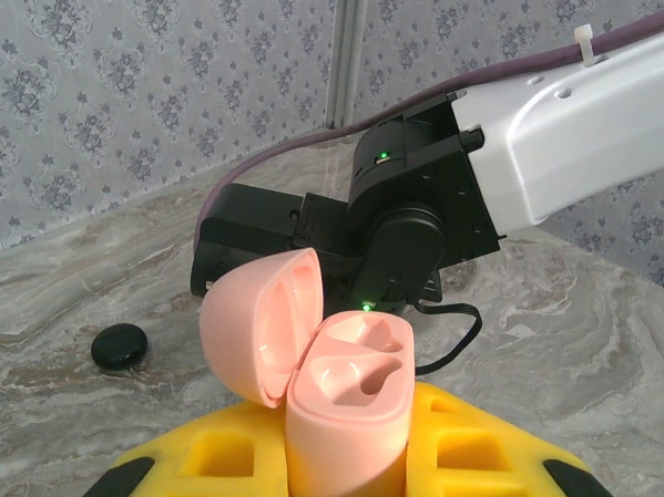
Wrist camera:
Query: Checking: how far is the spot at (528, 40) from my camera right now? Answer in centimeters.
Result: about 65.0 cm
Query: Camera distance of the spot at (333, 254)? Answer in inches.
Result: about 8.4 in
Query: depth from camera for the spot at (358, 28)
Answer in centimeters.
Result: about 81.4 cm
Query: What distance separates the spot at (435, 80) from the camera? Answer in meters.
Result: about 0.772 m
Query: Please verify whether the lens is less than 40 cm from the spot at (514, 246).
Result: no
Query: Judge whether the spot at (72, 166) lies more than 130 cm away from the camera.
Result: no
